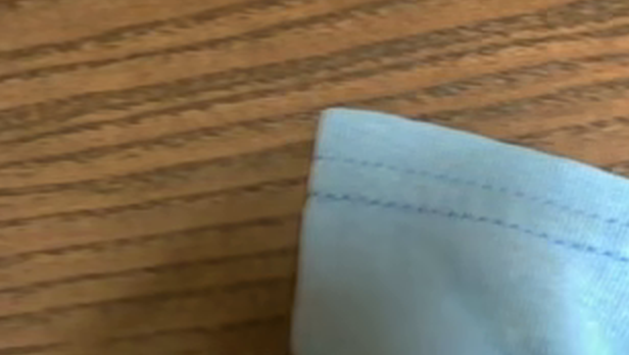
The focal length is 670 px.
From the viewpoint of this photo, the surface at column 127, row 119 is 12.3 centimetres away.
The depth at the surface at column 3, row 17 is 13.3 centimetres.
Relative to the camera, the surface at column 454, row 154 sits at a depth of 10.9 centimetres.
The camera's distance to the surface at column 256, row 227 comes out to 11.3 centimetres.
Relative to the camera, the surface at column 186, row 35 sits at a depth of 12.7 centimetres.
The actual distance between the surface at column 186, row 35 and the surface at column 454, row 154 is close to 5.4 centimetres.
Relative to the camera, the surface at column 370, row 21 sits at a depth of 12.3 centimetres.
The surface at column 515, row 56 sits 11.7 centimetres from the camera.
